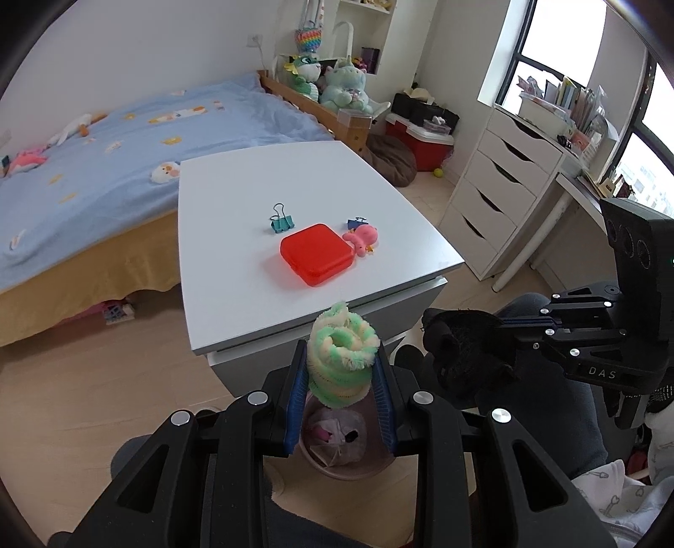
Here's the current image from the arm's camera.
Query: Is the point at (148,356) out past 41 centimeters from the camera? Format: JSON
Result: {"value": true}
